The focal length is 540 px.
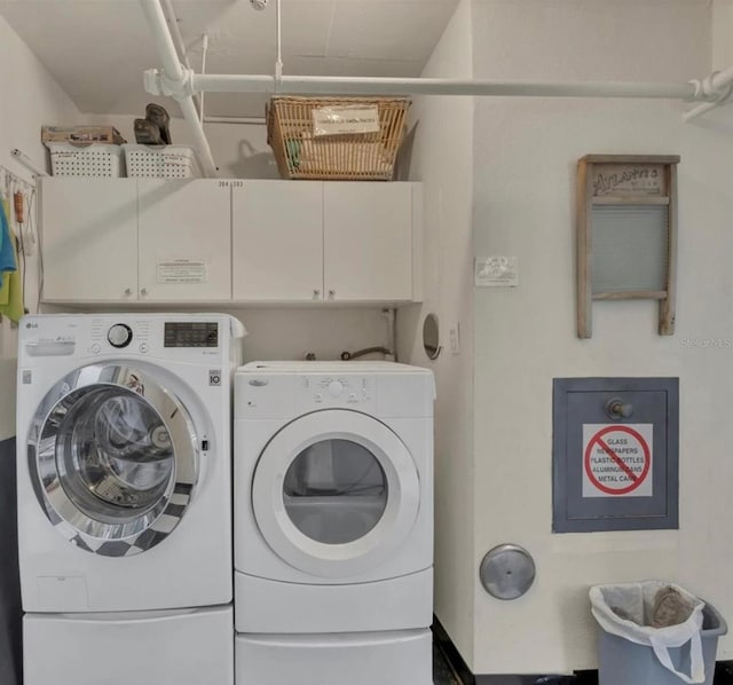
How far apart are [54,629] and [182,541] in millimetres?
485

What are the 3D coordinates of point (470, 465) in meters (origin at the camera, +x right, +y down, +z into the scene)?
(0.35, 0.42, 1.84)

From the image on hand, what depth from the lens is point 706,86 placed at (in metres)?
1.67

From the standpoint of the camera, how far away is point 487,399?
1829mm

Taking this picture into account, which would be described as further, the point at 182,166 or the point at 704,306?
the point at 182,166

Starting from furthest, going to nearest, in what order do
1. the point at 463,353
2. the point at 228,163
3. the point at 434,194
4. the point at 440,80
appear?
the point at 228,163 → the point at 434,194 → the point at 463,353 → the point at 440,80

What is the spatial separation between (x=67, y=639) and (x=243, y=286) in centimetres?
141

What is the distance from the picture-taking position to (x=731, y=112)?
188 cm

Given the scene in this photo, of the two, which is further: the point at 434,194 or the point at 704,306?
the point at 434,194

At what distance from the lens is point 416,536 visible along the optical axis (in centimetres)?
179

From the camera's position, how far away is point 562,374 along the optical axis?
6.06 feet

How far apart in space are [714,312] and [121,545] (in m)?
2.12

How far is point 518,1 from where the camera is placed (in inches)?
71.6

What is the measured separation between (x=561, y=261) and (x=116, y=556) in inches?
68.5

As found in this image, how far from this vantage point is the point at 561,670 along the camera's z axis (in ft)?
6.06

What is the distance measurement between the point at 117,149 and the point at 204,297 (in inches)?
29.3

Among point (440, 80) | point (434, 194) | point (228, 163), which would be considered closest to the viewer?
point (440, 80)

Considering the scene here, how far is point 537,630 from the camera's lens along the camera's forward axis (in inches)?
72.6

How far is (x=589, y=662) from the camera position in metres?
1.86

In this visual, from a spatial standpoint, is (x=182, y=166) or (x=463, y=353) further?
(x=182, y=166)

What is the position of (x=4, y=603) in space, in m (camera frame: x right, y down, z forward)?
(-1.24, 0.89, 1.86)

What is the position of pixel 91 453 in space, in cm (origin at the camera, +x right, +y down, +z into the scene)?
(-94, 38, 186)

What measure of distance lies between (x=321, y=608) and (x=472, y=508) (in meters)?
0.59
